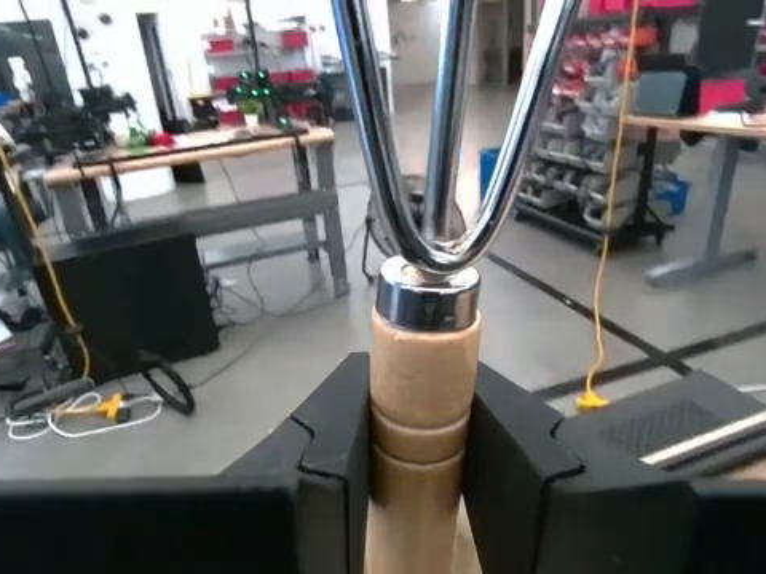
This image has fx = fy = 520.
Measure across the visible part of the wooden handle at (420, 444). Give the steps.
Real size ≈ 1.4 cm
Edges: (376, 443), (463, 446)
Size in the image = √((463 − 376)² + (446 − 443)²) = 87 px
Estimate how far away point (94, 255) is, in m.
1.941
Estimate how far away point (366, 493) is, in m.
0.085
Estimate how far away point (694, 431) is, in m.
0.664
